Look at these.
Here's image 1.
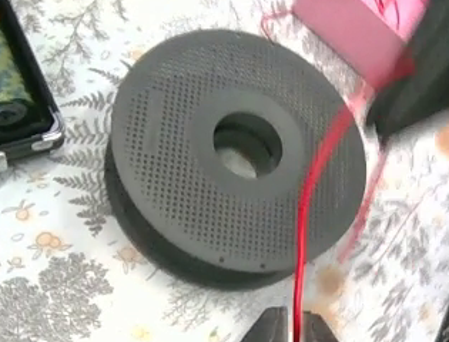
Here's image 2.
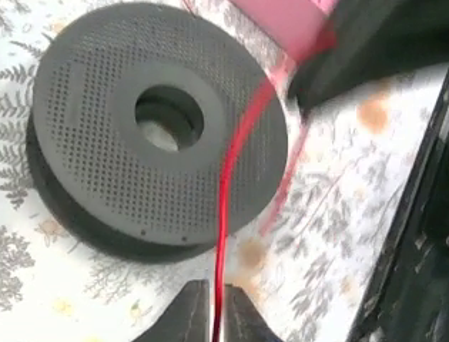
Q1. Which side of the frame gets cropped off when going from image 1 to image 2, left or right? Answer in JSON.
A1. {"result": "left"}

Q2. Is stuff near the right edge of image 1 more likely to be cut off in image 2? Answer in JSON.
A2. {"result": "no"}

